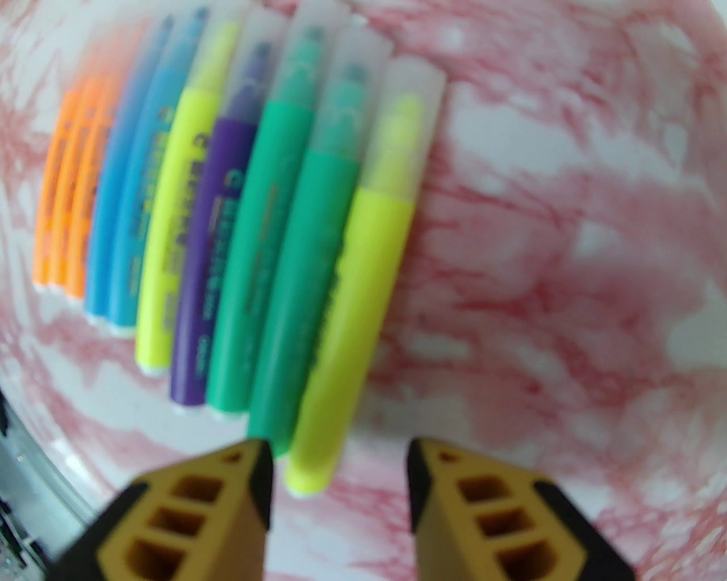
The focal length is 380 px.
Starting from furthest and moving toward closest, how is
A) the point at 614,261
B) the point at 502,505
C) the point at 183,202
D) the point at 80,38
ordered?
the point at 80,38, the point at 183,202, the point at 614,261, the point at 502,505

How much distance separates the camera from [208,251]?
0.10 m

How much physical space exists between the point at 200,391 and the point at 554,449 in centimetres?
11.5

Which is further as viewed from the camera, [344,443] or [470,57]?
[344,443]

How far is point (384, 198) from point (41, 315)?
0.20m

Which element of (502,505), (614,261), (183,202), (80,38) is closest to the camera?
(502,505)

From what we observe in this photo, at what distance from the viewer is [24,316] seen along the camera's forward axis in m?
0.17

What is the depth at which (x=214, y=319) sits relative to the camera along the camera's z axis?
10.9 centimetres

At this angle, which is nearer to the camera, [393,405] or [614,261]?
[614,261]

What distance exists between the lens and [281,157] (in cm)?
9.4

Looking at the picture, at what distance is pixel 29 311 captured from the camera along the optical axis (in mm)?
168

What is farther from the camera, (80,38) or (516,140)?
(80,38)

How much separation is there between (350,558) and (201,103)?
176 mm

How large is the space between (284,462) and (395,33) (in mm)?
144

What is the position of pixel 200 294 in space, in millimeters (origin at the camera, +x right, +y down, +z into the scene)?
(-41, 6, 107)

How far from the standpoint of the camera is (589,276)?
8.6 centimetres

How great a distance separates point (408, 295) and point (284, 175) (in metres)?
0.04

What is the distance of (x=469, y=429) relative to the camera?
101 mm

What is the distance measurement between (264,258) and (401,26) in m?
0.08

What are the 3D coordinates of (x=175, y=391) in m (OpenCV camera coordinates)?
(-0.055, 0.039, 0.113)

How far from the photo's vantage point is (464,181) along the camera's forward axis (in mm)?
93

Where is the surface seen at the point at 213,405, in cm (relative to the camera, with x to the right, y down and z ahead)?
(-3.9, 4.0, 10.8)

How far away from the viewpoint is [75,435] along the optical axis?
172 millimetres
